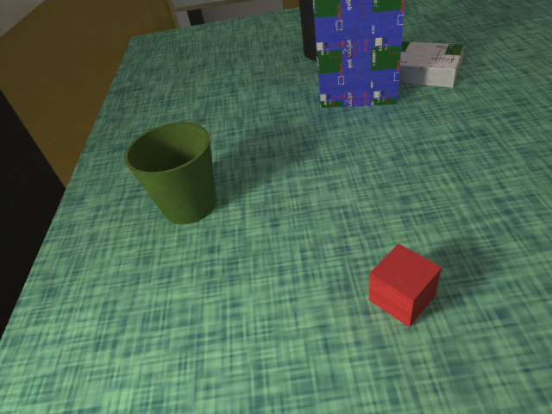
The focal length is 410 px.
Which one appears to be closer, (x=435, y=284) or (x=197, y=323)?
(x=435, y=284)

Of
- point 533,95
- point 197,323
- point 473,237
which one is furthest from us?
point 533,95

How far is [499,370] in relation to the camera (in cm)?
27.3

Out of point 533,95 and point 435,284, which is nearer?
point 435,284

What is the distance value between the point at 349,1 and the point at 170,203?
0.941 feet

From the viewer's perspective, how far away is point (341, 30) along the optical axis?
46.5 cm

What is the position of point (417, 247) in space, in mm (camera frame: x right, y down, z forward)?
(123, 35, 355)

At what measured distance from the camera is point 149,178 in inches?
14.24

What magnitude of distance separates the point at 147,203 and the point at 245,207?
4.41 inches

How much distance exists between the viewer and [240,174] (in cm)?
46.2

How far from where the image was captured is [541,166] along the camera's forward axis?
1.330ft

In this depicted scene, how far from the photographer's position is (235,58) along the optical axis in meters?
0.687

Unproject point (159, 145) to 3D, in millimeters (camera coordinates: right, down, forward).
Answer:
(-118, -63, 418)

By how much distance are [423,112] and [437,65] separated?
7.5 cm

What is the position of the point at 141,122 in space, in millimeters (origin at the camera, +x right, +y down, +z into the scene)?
(-188, -119, 577)

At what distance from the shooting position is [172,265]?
0.379 m

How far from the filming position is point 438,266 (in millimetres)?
295

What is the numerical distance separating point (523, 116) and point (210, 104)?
0.395m

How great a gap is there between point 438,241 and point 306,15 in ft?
1.327

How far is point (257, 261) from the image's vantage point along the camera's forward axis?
0.368 meters

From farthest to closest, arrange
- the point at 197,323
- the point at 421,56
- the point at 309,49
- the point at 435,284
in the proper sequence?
the point at 309,49
the point at 421,56
the point at 197,323
the point at 435,284

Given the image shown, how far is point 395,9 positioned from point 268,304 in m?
0.338

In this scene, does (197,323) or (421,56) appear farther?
(421,56)
